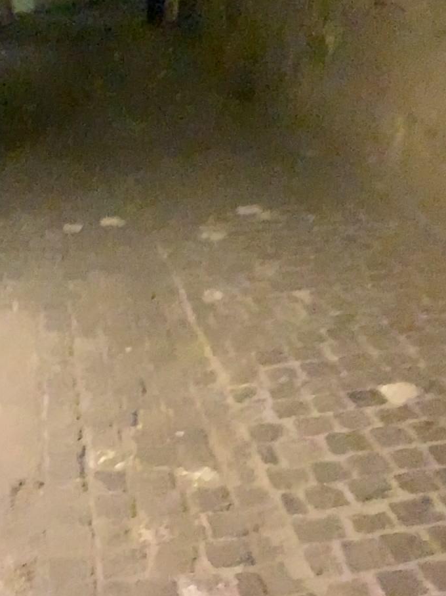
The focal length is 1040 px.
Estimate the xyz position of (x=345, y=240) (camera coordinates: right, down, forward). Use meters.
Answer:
(0.49, -0.23, 4.17)

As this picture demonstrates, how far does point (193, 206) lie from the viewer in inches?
182

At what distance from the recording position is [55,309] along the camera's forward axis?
3.50 meters

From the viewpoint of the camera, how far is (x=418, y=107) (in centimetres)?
461

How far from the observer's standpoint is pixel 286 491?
2.47 metres

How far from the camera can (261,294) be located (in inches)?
144

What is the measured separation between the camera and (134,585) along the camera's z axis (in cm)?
213

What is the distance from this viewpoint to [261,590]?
2130 mm

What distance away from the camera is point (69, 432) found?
8.87 ft

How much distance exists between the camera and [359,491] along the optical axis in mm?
2459
